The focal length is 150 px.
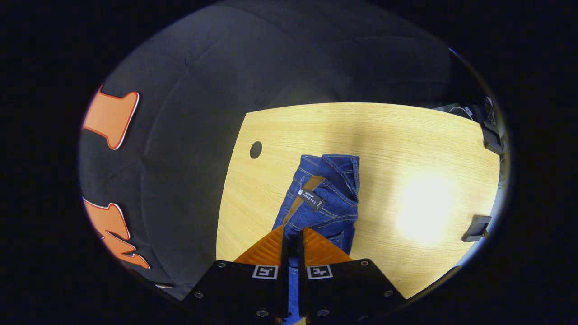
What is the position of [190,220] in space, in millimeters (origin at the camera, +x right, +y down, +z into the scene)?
(-315, 196, 349)

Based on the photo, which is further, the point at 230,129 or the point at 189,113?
the point at 230,129

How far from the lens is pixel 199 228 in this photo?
378mm

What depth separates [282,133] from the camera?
36.2 centimetres

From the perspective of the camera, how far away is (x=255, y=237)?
0.338m

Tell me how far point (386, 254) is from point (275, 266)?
219mm

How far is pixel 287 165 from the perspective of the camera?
0.329 meters

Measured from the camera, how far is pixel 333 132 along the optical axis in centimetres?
27.6

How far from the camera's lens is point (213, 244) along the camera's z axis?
426 millimetres

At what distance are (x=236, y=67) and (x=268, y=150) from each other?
13.59 inches

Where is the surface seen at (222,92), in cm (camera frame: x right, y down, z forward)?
(-20.9, -25.9, 36.0)

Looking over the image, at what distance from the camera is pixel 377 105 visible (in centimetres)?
22.5

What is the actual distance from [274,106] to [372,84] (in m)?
0.525

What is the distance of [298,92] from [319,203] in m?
0.585

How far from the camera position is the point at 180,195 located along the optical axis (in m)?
0.317

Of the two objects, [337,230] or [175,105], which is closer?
[337,230]

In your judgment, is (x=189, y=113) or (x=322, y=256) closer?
(x=322, y=256)
